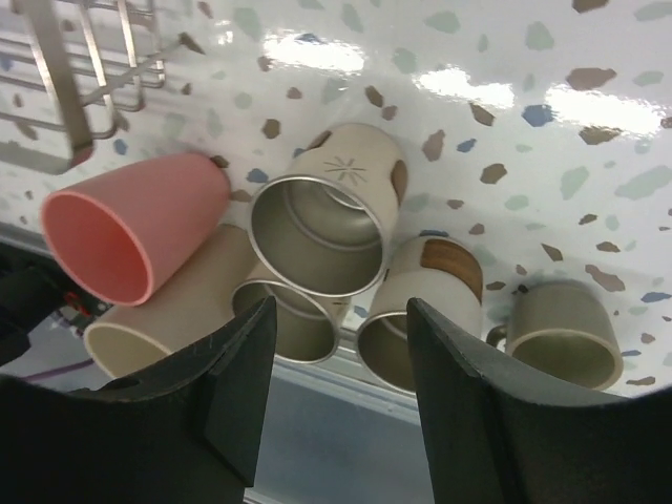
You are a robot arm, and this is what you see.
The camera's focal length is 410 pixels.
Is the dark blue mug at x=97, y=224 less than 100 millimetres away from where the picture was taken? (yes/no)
I can't spot any dark blue mug.
How far off is the spot at x=252, y=21 from whoever took this picture? Tell me briefly.
236 millimetres or so.
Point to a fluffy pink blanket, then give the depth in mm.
I can't answer that: there isn't a fluffy pink blanket in the photo.
How long would a straight line from the spot at x=208, y=93 to the spot at x=597, y=211 be? Tell me briefly.
Somewhere around 257 millimetres.
